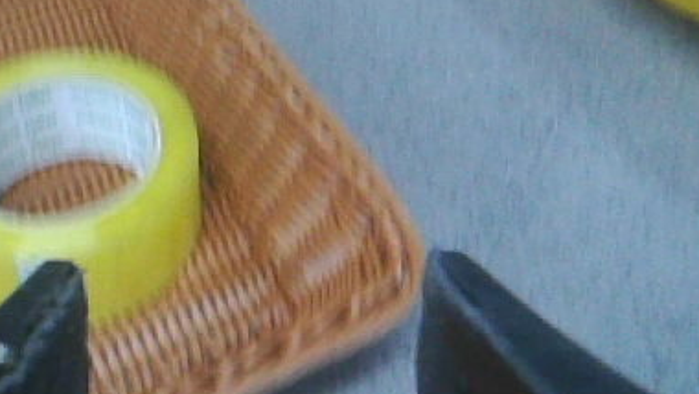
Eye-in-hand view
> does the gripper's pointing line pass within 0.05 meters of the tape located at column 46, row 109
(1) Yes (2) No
2
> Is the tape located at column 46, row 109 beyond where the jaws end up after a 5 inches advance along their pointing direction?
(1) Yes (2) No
1
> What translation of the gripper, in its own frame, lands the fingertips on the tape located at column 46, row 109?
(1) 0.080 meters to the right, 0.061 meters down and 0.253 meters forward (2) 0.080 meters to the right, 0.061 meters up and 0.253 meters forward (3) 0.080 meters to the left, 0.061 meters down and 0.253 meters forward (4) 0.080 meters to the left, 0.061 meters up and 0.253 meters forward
3
